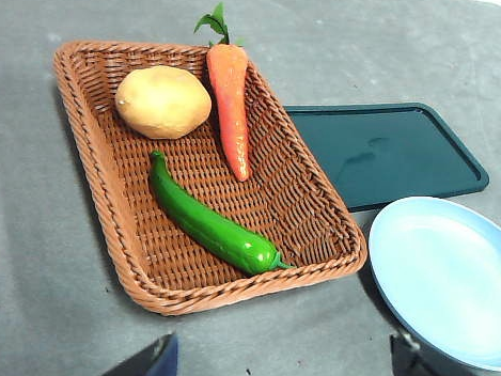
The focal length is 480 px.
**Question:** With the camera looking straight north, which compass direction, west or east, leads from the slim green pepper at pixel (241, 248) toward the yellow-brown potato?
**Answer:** west

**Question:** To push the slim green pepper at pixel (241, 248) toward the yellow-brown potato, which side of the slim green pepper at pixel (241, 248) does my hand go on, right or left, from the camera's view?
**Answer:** right

